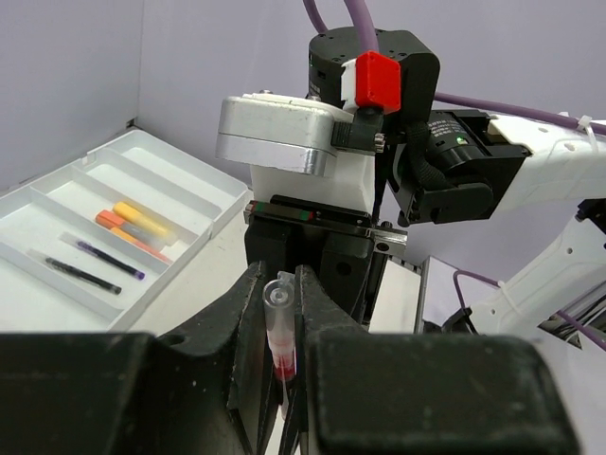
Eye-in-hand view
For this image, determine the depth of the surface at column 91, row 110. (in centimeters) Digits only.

72.6

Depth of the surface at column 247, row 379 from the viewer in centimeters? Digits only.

8.5

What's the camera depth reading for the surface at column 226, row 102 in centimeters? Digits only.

13.2

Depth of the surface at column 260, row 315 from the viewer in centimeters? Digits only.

11.0

